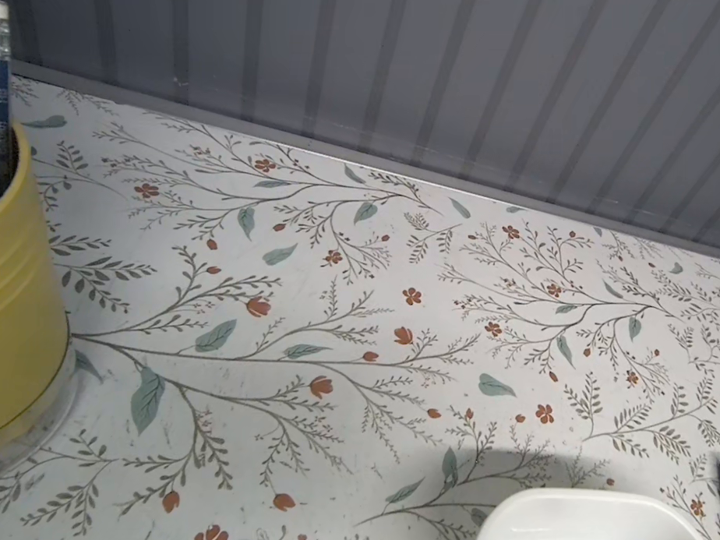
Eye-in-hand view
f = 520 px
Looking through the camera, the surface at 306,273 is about 44.4 centimeters away.
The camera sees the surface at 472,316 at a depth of 44.7 centimeters.
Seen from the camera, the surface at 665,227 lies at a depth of 61.4 centimeters.
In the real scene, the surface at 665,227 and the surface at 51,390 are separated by 63.0 centimeters, point to point.
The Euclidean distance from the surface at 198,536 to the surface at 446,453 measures 15.0 centimeters.
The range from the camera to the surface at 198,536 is 31.8 centimeters.
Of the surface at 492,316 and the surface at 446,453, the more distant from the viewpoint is the surface at 492,316.
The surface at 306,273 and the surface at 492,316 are 15.7 centimeters apart.
